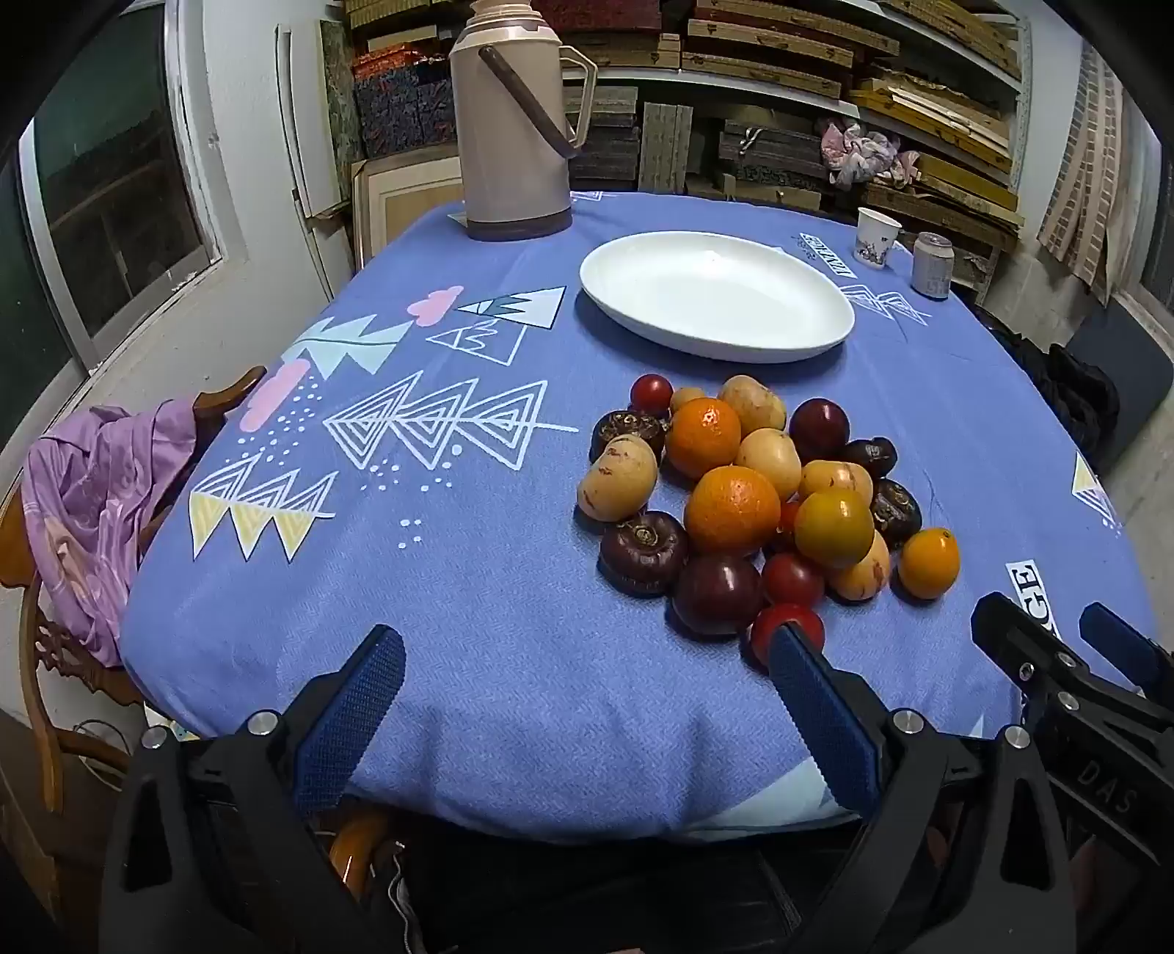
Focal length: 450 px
Q: Going sideways from the left border of the picture to the tall beige thermos jug, would the path cross the paper cup's horizontal position?
A: No.
Q: To make the tall beige thermos jug's bounding box enclose the paper cup as well, do you extend it on the left or right side?
A: Right.
Q: A helper must lay a rope straight from the camera to one object. Which requires the longest rope, the dark fruit at (646, 551) or the tall beige thermos jug?
A: The tall beige thermos jug.
Q: If the tall beige thermos jug were perfectly sharp in this shot, would any blur on the dark fruit at (646, 551) come from it being behind the focus or in front of the focus?
A: In front of the focus.
